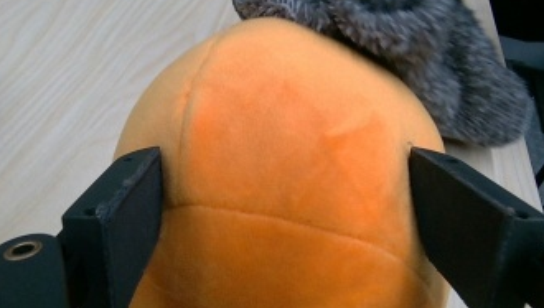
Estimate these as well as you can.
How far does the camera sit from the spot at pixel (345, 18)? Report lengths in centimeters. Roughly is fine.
roughly 13 cm

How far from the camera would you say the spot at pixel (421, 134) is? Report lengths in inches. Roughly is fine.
roughly 4 in

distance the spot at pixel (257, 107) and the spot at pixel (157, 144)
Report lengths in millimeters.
roughly 28 mm

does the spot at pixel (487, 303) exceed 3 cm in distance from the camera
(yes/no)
yes

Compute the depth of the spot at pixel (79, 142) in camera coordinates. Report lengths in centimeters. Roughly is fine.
roughly 20 cm

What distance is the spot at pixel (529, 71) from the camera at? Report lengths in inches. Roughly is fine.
roughly 52 in

